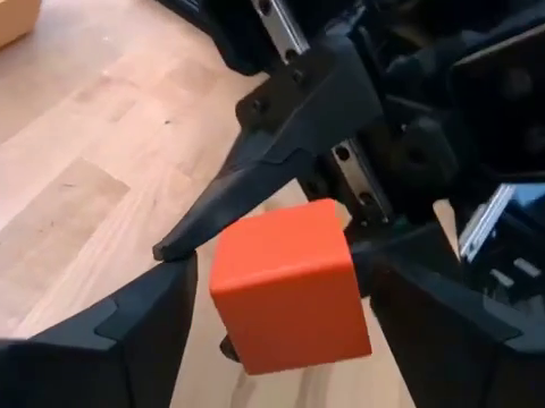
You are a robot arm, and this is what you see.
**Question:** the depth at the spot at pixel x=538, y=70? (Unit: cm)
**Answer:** 11.1

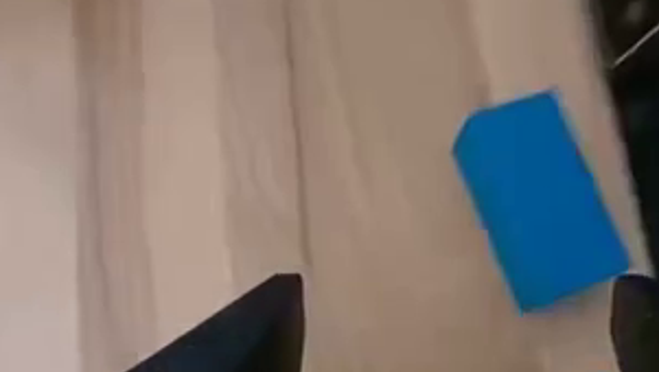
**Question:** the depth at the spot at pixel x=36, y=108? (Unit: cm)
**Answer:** 24.1

